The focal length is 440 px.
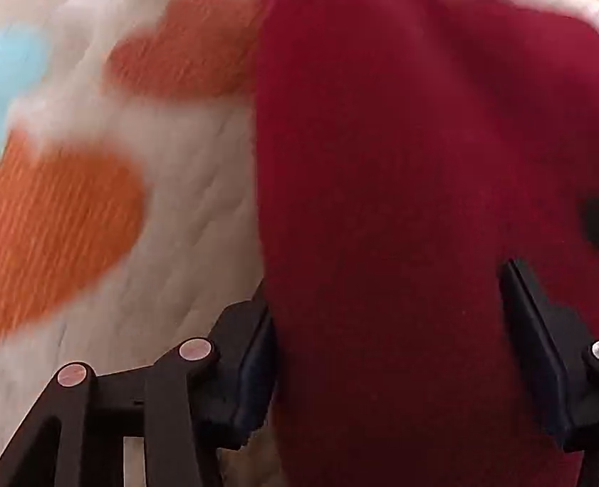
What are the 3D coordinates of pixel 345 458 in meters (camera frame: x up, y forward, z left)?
(-0.055, 0.102, -0.009)

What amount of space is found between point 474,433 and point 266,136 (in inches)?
3.77

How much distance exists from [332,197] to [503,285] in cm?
4.9

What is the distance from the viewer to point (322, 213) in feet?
0.361

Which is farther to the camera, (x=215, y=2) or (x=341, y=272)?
(x=215, y=2)

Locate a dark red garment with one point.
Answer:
(448, 139)

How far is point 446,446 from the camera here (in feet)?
0.306

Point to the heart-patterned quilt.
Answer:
(49, 153)

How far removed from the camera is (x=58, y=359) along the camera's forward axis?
0.137 meters

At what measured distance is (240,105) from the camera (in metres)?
0.190

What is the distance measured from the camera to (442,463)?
0.093m

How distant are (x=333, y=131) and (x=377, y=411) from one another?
2.83 inches

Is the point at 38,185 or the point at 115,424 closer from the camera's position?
the point at 115,424

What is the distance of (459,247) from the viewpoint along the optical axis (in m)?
0.103

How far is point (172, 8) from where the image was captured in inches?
8.11

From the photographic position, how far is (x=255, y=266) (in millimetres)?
164

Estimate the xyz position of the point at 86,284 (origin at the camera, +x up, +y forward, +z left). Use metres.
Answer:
(-0.017, 0.149, 0.079)

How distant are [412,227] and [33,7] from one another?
0.238m

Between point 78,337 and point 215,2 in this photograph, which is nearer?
point 78,337
